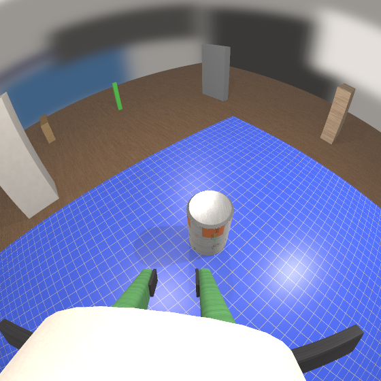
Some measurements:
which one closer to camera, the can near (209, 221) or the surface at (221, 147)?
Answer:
can near (209, 221)
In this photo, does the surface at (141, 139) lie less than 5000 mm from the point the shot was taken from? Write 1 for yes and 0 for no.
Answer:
1
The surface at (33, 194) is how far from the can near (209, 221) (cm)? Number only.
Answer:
190
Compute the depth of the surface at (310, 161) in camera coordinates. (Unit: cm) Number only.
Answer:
53
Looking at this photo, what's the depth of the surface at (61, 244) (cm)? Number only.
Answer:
37
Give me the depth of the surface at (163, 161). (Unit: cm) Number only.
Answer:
55
